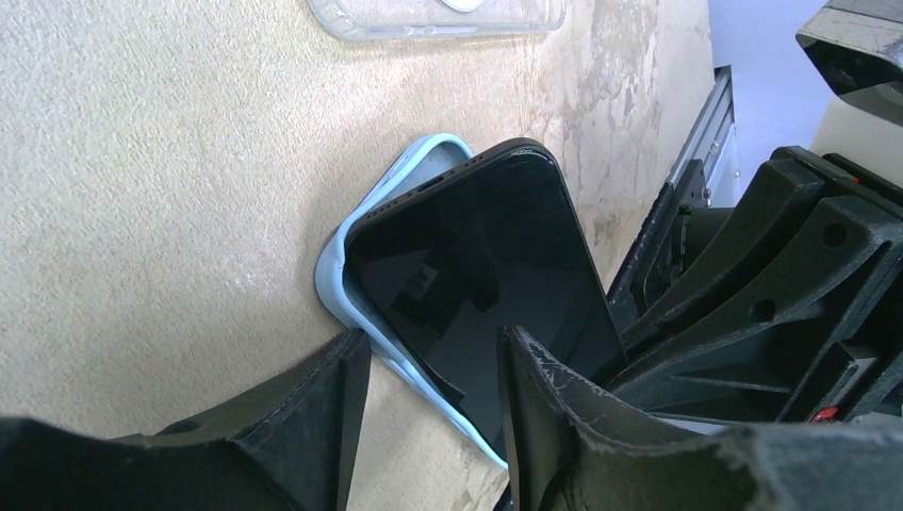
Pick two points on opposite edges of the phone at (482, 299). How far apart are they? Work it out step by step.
Real size ~ 7.1 cm
Edge pixels: (411, 353), (580, 227)
Size in the image = sqrt((580 - 411)**2 + (353 - 227)**2) = 211 px
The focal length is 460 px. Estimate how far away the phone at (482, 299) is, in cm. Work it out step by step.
Depth = focal length * real size / size in the image = 460 * 7.1 / 211 = 15.5 cm
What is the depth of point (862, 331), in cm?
16.0
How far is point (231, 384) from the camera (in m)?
0.121
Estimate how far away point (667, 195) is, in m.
0.402
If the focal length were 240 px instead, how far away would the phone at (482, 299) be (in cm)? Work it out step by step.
Depth = focal length * real size / size in the image = 240 * 7.1 / 211 = 8.1 cm
